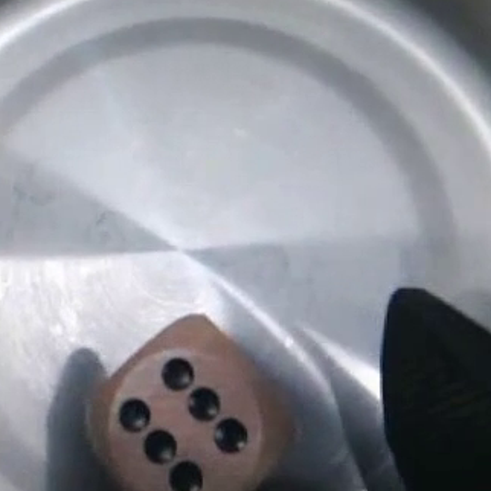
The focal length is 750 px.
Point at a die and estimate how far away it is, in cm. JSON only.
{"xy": [189, 426], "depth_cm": 12.6}
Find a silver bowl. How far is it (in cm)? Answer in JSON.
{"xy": [90, 93], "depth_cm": 18.1}
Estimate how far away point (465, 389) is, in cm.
9.1
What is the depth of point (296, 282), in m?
0.162
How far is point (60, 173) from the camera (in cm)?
17.6
